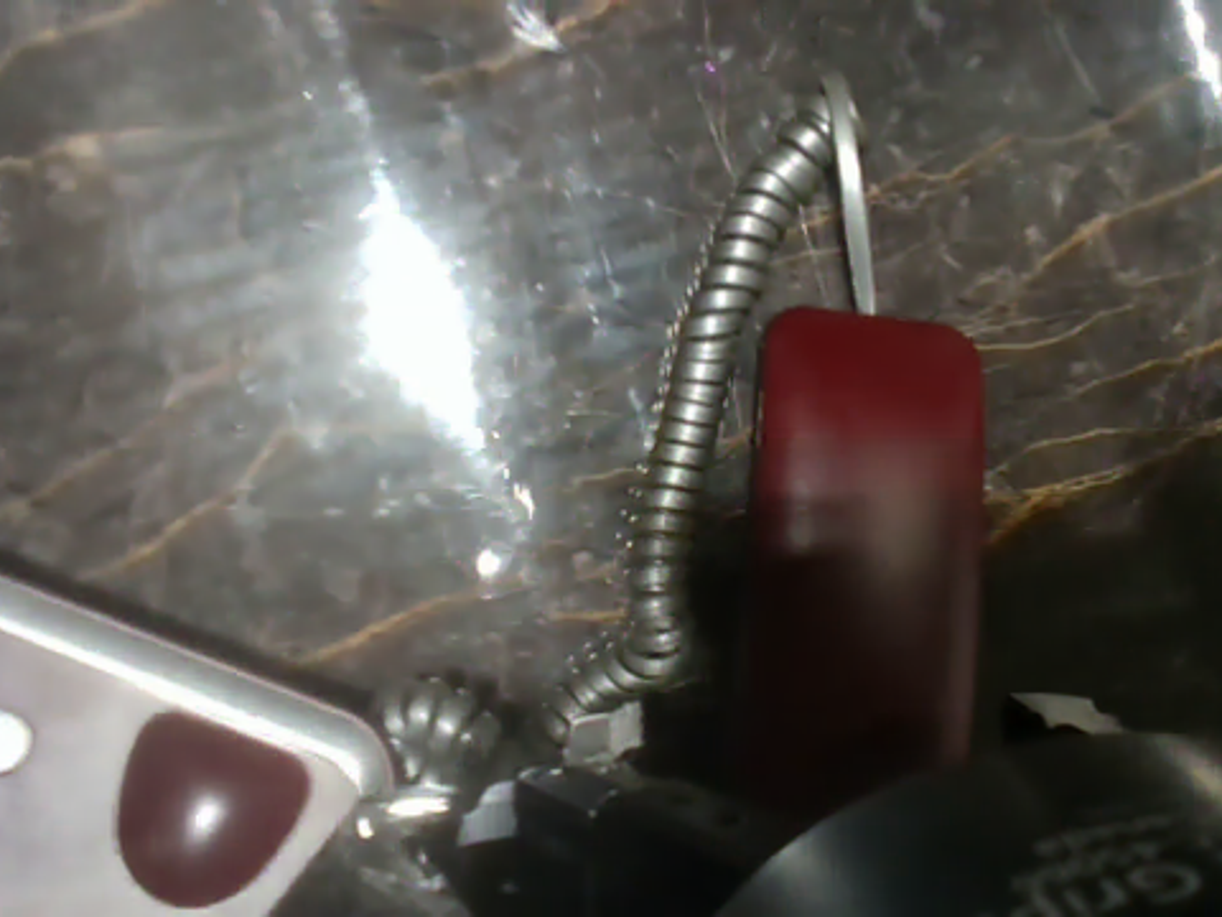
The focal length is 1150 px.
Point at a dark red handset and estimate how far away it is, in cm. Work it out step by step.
Position in the image: (866, 475)
Edge pixels: (755, 559), (978, 573)
Apparent span = √((978 − 755)² + (573 − 559)²) = 223 px
Real span ≈ 4.7 cm
Depth = focal length × real span / apparent span = 1150 × 4.7 / 223 = 24.2 cm
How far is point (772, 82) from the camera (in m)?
0.263
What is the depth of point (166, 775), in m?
0.225
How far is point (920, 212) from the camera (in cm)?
26.6
